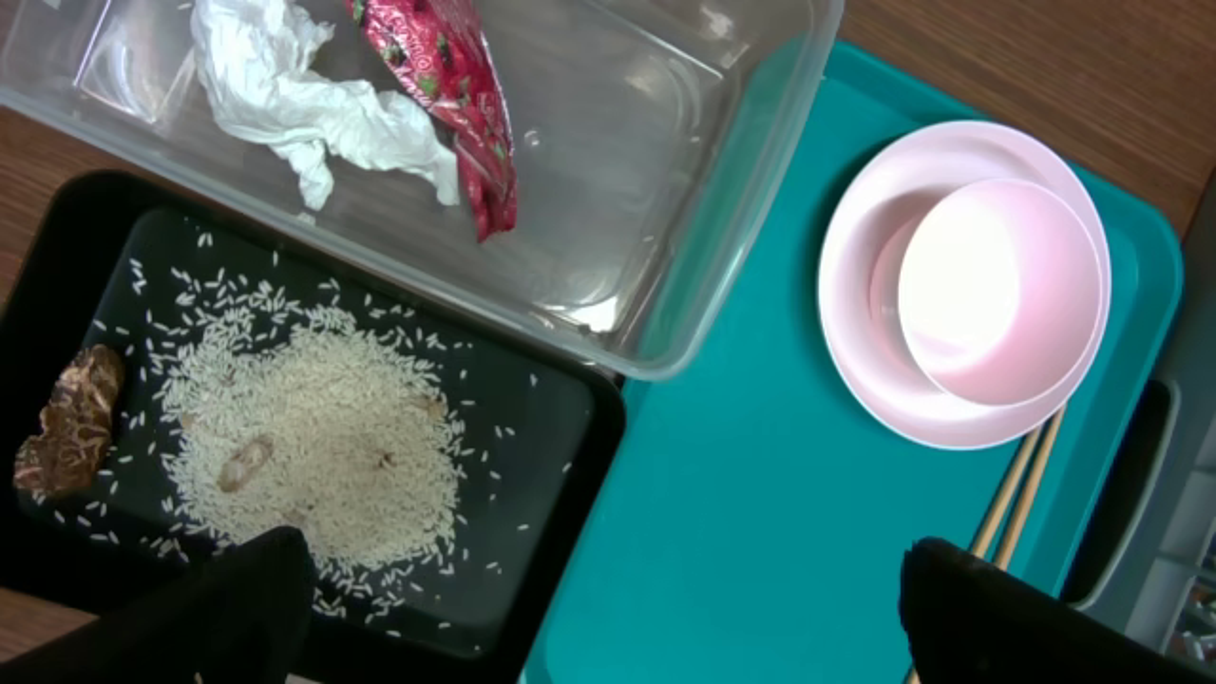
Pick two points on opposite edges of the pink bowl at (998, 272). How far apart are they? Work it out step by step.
True span ≈ 12.2 cm
Edge pixels: (999, 179), (999, 405)
Apparent span = 405 − 179 = 226 px
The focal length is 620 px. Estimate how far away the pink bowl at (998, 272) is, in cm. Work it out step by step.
Depth = focal length × true span / apparent span = 620 × 12.2 / 226 = 33.5 cm
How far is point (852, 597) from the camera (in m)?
0.369
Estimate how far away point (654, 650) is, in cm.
35.2
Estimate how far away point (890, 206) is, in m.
0.350
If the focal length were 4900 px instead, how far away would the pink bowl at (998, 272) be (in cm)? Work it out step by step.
Depth = focal length × true span / apparent span = 4900 × 12.2 / 226 = 264.5 cm
